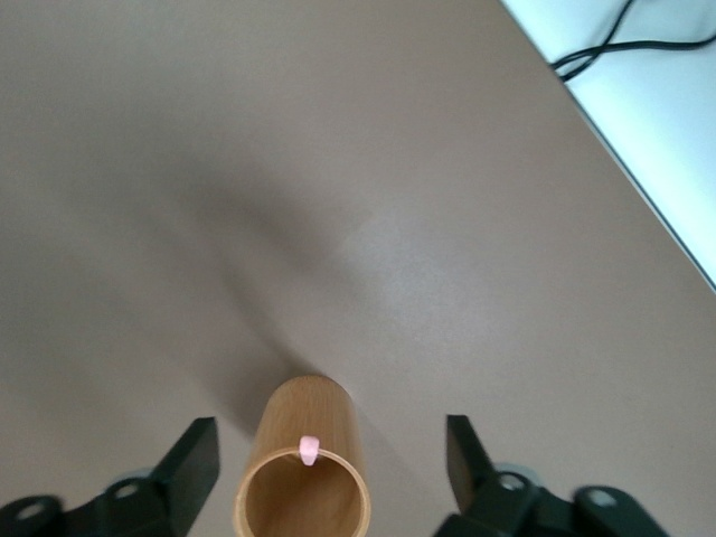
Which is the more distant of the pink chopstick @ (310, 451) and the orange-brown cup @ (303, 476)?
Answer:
The orange-brown cup lies farther out.
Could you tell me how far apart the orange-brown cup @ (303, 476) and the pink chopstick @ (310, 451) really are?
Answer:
They're about 105 millimetres apart.
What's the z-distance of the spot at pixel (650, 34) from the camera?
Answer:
The spot at pixel (650, 34) sits about 363 millimetres away.
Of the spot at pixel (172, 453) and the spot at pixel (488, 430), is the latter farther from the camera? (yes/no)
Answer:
Yes.
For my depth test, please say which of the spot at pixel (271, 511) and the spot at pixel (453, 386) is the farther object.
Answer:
Looks like the spot at pixel (453, 386).
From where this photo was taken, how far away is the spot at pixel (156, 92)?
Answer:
The camera is 337 millimetres from the spot at pixel (156, 92).
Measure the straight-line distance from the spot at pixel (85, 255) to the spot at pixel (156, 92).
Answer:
I'd say 142 millimetres.
